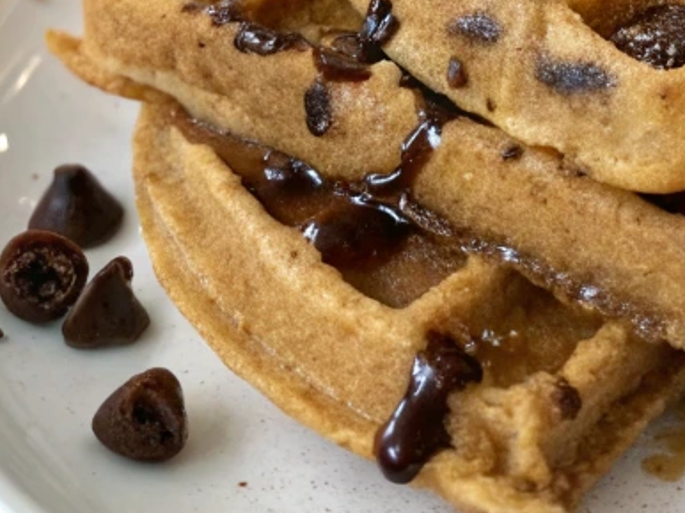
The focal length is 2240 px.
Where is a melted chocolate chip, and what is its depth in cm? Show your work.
Position in the image: (425, 409)
Edges: (391, 480), (455, 341)
Apparent size = sqrt((455 - 391)**2 + (480 - 341)**2) = 153 px
Actual size ~ 1.8 cm
Distance from the camera = focal length * actual size / apparent size = 2240 * 1.8 / 153 = 26.4 cm
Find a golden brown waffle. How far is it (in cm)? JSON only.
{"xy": [462, 164], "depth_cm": 28.5}
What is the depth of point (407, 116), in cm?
28.8
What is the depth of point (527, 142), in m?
0.283
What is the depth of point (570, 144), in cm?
28.0
